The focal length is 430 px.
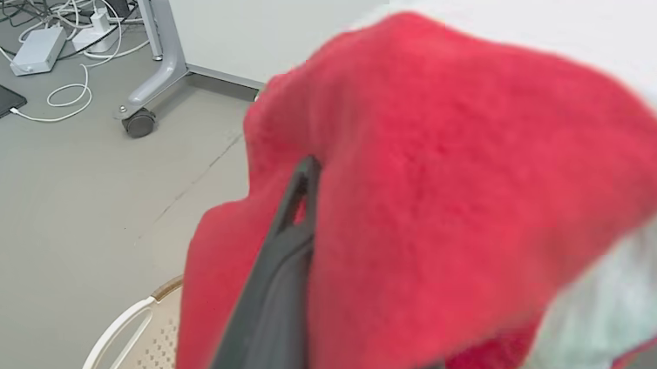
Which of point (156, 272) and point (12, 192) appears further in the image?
point (12, 192)

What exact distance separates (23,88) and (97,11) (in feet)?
1.027

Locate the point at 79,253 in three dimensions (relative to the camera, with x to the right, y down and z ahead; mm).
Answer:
(-404, 112, 693)

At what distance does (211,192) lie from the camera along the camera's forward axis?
0.772 m

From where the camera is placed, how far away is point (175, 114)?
93.2 cm

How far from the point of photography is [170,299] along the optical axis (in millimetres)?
480

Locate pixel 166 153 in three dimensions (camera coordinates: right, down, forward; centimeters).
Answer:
(-32.5, -6.3, 84.7)

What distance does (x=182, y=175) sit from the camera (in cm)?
80.6

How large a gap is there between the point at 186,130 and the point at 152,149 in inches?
3.10

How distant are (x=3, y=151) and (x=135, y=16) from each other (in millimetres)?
576

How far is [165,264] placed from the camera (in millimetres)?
678

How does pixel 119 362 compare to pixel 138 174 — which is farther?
pixel 138 174

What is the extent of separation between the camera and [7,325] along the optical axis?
2.016 feet

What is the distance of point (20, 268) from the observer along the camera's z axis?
0.677 m

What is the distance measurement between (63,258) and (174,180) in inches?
8.56

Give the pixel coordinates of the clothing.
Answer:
(473, 185)

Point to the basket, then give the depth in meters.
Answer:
(120, 359), 0.437 meters

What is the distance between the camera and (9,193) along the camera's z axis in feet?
2.573

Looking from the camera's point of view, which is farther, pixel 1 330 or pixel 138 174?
pixel 138 174
